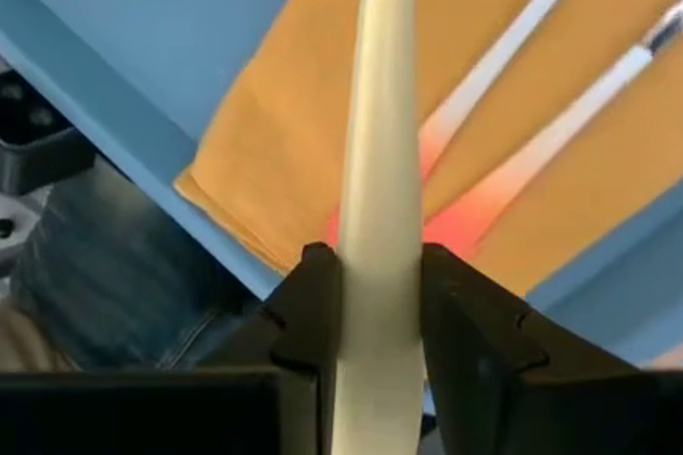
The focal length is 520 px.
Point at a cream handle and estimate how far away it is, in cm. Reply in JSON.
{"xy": [379, 360], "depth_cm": 9.4}
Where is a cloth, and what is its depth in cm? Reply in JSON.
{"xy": [260, 180], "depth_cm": 18.8}
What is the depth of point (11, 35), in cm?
20.8
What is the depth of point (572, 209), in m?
0.153
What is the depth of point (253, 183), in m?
0.189
